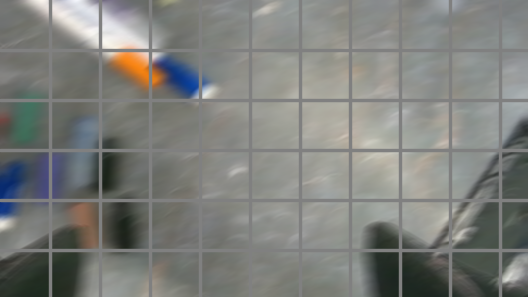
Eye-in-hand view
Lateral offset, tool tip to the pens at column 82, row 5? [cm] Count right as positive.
-8.5

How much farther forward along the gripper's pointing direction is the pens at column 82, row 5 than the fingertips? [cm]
18.3

